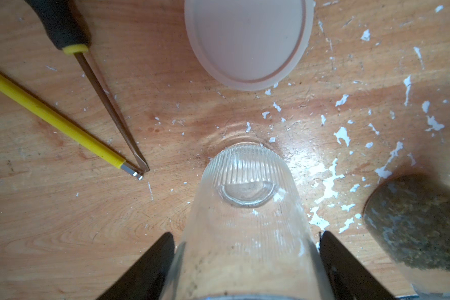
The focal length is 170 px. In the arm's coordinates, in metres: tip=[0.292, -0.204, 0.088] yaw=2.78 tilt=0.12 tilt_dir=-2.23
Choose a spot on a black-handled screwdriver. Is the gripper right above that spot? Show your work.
Black-handled screwdriver: at (65, 26)
Where the gripper would land: (242, 171)
Gap right in the picture ≈ -0.113 m
Gap up in the picture ≈ 0.109 m
Picture right, in the arm's axes = (cos(yaw), sin(yaw)) = (cos(2.78), sin(2.78)) = (-0.935, 0.354)
Picture up, in the arm's axes = (-sin(yaw), cos(yaw)) = (-0.354, -0.935)
Move = gap right * picture right + gap up * picture up = -0.113 * (-0.935, 0.354) + 0.109 * (-0.354, -0.935) = (0.067, -0.142) m
New position = tip + move = (0.292, -0.204) + (0.067, -0.142) = (0.359, -0.346) m
Length of the move = sqrt(0.067^2 + (-0.142)^2) = 0.157 m
Lined up (within 0.02 m)? 0.157 >= 0.02, so no
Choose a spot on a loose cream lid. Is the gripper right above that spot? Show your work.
Loose cream lid: at (247, 38)
Where the gripper would land: (242, 171)
Gap right in the picture ≈ 0.003 m
Gap up in the picture ≈ 0.103 m
Picture right, in the arm's axes = (cos(yaw), sin(yaw)) = (cos(2.78), sin(2.78)) = (-0.935, 0.354)
Picture up, in the arm's axes = (-sin(yaw), cos(yaw)) = (-0.354, -0.935)
Move = gap right * picture right + gap up * picture up = 0.003 * (-0.935, 0.354) + 0.103 * (-0.354, -0.935) = (-0.039, -0.095) m
New position = tip + move = (0.292, -0.204) + (-0.039, -0.095) = (0.253, -0.299) m
Length of the move = sqrt((-0.039)^2 + (-0.095)^2) = 0.103 m
Lined up (within 0.02 m)? 0.103 >= 0.02, so no
